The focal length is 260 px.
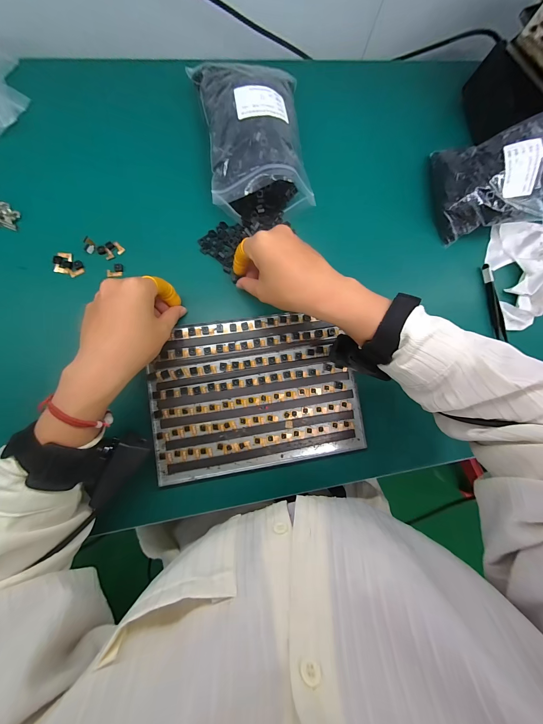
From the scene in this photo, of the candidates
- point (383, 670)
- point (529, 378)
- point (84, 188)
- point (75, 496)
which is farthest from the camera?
point (84, 188)

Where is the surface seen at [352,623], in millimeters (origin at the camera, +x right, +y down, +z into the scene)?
(52, 167, 166)

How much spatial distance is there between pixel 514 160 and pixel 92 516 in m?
0.616

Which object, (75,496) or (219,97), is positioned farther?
(219,97)

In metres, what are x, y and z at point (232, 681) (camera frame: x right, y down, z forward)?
(-0.022, 0.180, 0.147)

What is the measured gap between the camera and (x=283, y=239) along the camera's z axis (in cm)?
24.3

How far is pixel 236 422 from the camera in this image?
314 millimetres

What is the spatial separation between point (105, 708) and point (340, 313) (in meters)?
0.307

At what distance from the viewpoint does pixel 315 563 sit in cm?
19.9

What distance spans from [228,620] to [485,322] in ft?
1.486

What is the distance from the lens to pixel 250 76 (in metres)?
0.289

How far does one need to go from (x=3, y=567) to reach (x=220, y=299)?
49.9 cm

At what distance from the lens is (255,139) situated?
0.308 meters

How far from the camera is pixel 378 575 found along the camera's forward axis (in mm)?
178

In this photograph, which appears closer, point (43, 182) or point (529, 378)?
point (529, 378)

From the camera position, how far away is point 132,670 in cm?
17.1

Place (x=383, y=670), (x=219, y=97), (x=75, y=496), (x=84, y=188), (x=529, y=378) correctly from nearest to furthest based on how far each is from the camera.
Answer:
1. (x=383, y=670)
2. (x=529, y=378)
3. (x=75, y=496)
4. (x=219, y=97)
5. (x=84, y=188)

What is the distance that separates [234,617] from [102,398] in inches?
7.51

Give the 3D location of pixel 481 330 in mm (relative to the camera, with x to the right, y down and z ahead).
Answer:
(308, -46, 381)

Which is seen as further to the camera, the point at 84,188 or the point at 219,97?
the point at 84,188

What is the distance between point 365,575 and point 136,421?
25.1 cm

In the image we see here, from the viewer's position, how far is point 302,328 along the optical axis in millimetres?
333

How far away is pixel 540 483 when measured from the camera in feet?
0.581
